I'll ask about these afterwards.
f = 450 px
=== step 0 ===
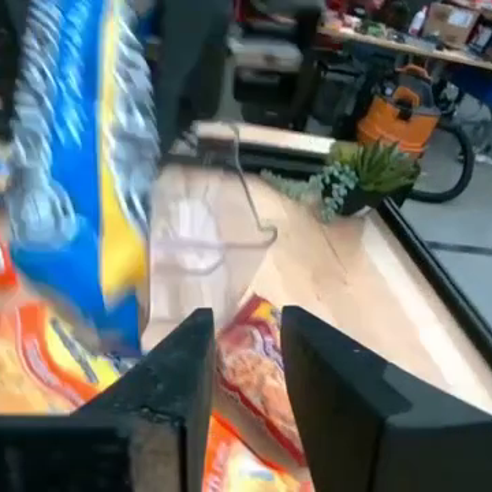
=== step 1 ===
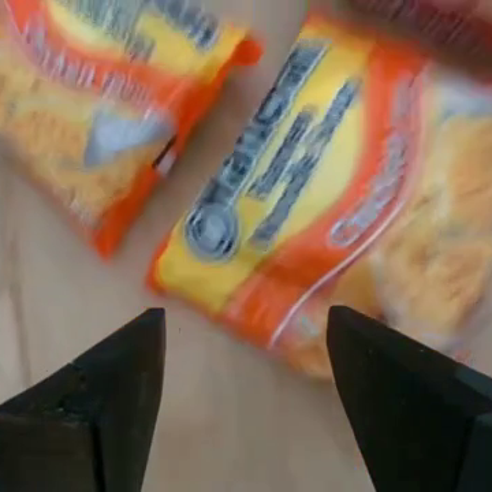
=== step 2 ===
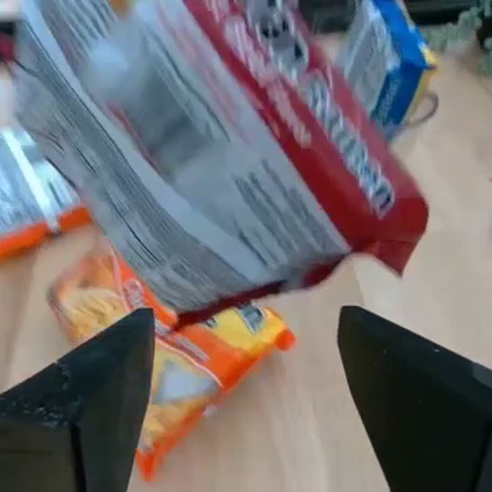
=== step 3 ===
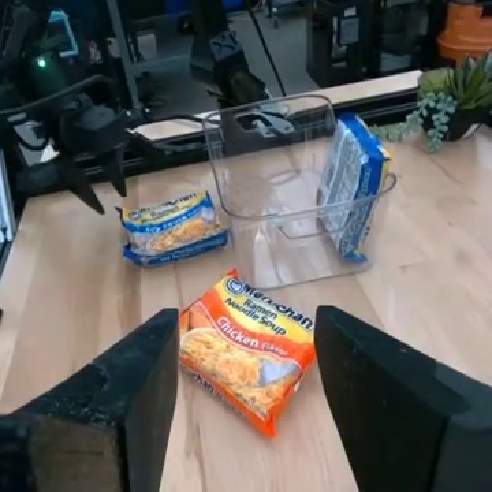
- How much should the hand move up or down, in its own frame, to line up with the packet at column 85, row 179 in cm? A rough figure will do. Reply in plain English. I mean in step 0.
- Move 4 cm up.
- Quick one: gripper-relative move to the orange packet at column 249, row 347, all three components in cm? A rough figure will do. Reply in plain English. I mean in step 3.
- You'd move 3 cm to the right, 16 cm down and 23 cm forward.
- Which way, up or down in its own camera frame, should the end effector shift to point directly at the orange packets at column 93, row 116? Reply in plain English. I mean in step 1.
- It has to go up to point at the orange packets at column 93, row 116.
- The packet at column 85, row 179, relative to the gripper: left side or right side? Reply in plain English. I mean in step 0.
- Left, I think.
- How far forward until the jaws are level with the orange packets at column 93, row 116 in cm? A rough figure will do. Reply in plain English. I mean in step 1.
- I'd say 9 cm.
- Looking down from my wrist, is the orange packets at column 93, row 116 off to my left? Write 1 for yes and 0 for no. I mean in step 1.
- 1
